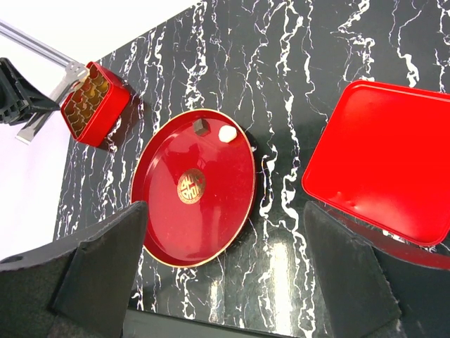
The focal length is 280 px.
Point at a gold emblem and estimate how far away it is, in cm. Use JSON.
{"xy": [191, 186], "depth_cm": 53.9}
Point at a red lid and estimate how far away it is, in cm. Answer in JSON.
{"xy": [378, 167], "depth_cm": 37.1}
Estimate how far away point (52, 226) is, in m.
0.800
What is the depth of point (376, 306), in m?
0.078
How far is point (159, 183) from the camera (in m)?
0.591
